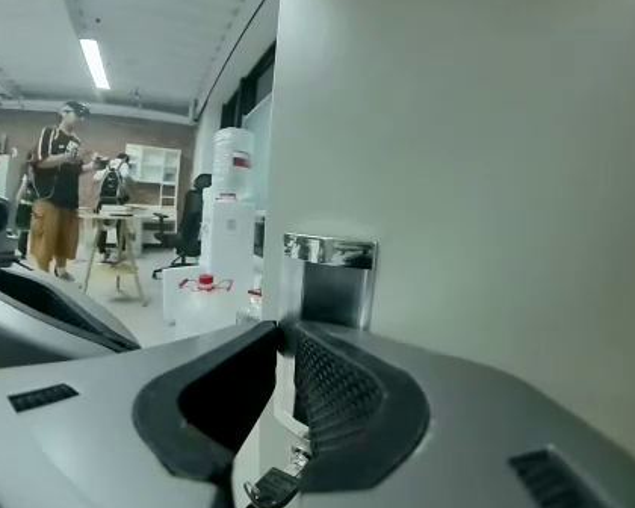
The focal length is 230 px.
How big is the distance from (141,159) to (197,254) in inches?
105.61

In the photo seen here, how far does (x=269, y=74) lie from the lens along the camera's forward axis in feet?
6.664

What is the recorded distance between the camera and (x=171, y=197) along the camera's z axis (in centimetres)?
358.8

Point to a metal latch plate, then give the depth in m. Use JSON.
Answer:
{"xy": [330, 277], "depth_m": 0.106}

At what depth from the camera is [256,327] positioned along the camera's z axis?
0.107m

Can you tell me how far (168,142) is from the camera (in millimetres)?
3313

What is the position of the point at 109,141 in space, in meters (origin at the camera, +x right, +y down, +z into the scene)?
(-3.585, -1.822, 2.671)

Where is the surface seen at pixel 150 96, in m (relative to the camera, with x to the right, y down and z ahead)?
(-2.880, -2.670, 2.722)

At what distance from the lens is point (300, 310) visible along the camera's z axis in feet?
0.362

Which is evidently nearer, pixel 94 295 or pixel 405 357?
pixel 405 357

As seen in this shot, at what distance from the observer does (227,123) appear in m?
2.962

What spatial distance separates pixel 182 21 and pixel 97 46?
1008 mm

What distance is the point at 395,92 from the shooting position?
0.088 m

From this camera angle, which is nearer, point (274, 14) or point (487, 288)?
point (487, 288)

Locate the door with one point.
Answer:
[526,201]

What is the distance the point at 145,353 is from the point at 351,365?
6.8 centimetres

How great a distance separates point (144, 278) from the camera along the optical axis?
2117 millimetres

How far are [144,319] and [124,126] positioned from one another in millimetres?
3670

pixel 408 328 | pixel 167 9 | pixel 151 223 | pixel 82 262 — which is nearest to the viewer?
pixel 408 328

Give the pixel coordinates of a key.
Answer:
[260,490]
